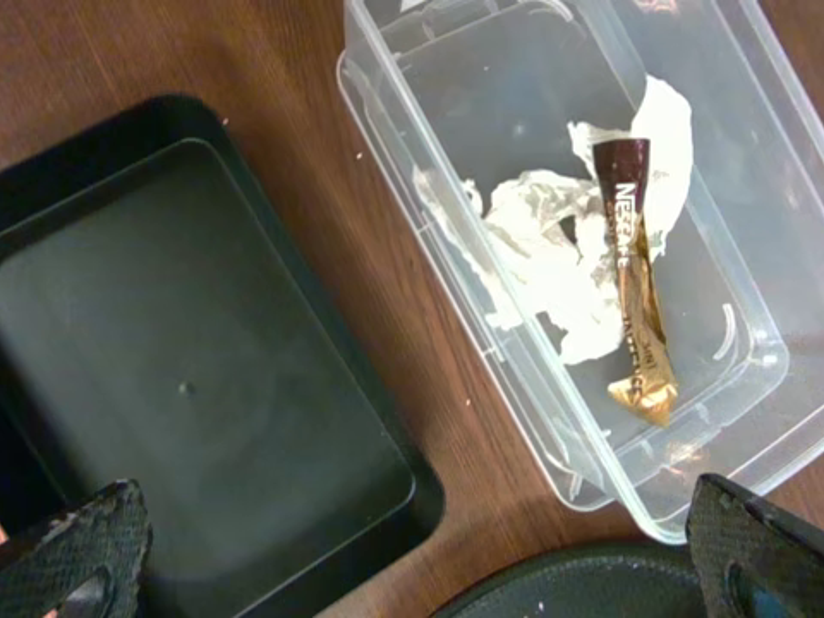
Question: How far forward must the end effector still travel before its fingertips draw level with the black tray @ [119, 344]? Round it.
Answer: 20 centimetres.

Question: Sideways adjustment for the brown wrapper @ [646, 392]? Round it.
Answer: 14 centimetres to the right.

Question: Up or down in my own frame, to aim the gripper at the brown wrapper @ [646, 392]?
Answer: Down.

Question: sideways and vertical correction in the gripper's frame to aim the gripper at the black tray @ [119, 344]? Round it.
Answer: 17 centimetres to the left, 8 centimetres down.

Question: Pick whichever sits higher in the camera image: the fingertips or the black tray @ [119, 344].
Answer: The black tray @ [119, 344].

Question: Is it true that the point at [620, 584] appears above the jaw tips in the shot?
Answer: No.

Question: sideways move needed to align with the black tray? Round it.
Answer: 17 centimetres to the left.

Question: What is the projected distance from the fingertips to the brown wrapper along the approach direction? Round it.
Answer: 21 centimetres.

